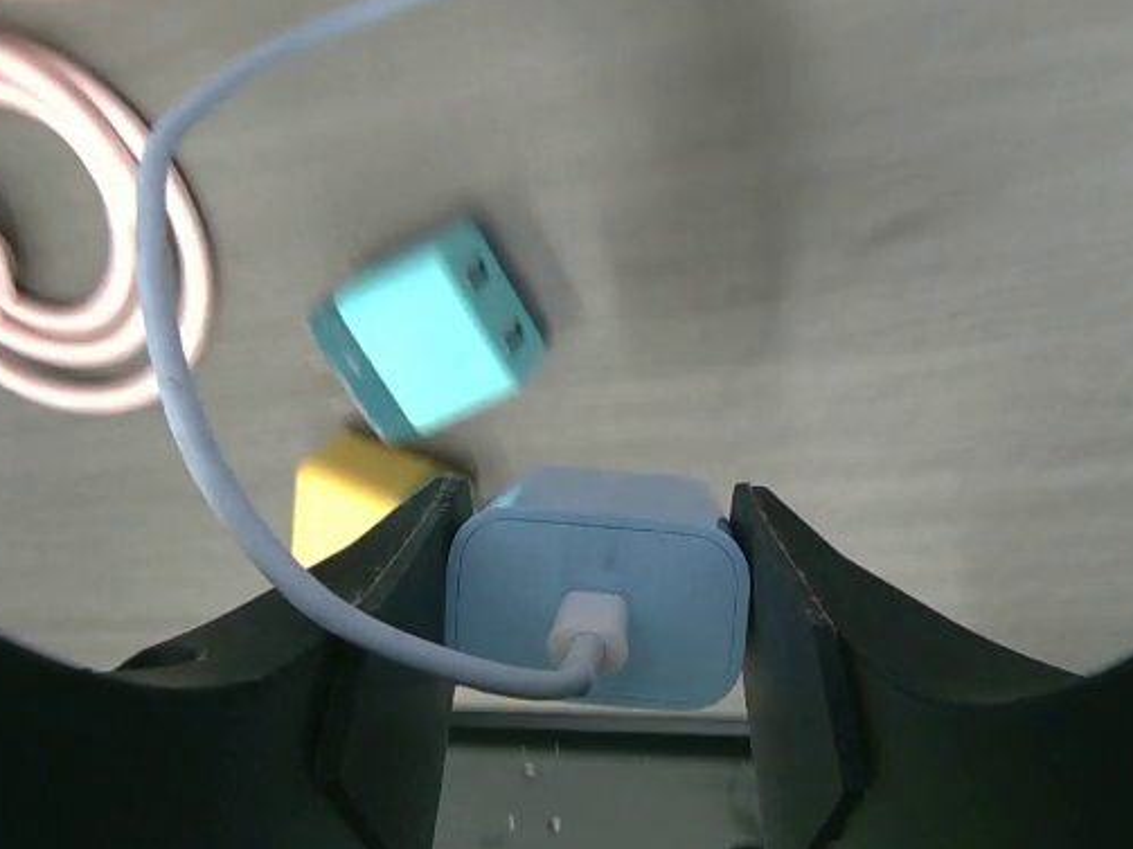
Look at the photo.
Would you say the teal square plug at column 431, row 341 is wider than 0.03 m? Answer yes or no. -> Yes.
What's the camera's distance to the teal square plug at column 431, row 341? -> 21.3 cm.
